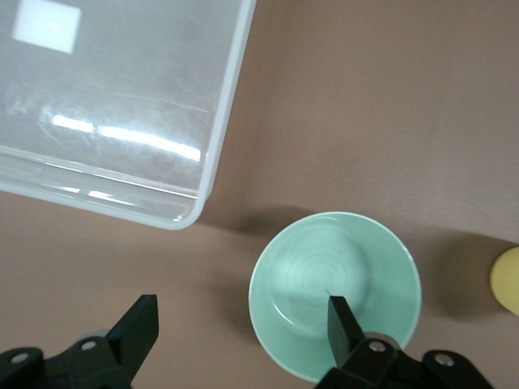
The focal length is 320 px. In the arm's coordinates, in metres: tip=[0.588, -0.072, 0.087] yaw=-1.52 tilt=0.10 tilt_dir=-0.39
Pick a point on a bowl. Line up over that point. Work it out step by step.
Bowl: at (328, 254)
Where the gripper would land: (244, 275)
Offset right in the picture: about 0.069 m
Offset up in the picture: about 0.015 m
Picture right, in the arm's axes = (cos(yaw), sin(yaw)) = (cos(-1.52), sin(-1.52)) = (0.051, -0.999)
Picture up, in the arm's axes = (-sin(yaw), cos(yaw)) = (0.999, 0.051)
Move = offset right * picture right + offset up * picture up = 0.069 * (0.051, -0.999) + 0.015 * (0.999, 0.051) = (0.019, -0.068) m
Target = tip + move = (0.588, -0.072) + (0.019, -0.068) = (0.607, -0.140) m
Distance to move = sqrt(0.019^2 + (-0.068)^2) = 0.071 m
Already lined up (within 0.02 m)? 0.071 >= 0.02, so no
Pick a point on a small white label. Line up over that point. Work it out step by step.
Small white label: at (45, 23)
Where the gripper would land: (244, 275)
Offset right in the picture: about -0.152 m
Offset up in the picture: about 0.201 m
Picture right, in the arm's axes = (cos(yaw), sin(yaw)) = (cos(-1.52), sin(-1.52)) = (0.051, -0.999)
Picture up, in the arm's axes = (-sin(yaw), cos(yaw)) = (0.999, 0.051)
Move = offset right * picture right + offset up * picture up = -0.152 * (0.051, -0.999) + 0.201 * (0.999, 0.051) = (0.193, 0.162) m
Target = tip + move = (0.588, -0.072) + (0.193, 0.162) = (0.781, 0.090) m
Distance to move = sqrt(0.193^2 + 0.162^2) = 0.252 m
Already lined up (within 0.02 m)? 0.252 >= 0.02, so no
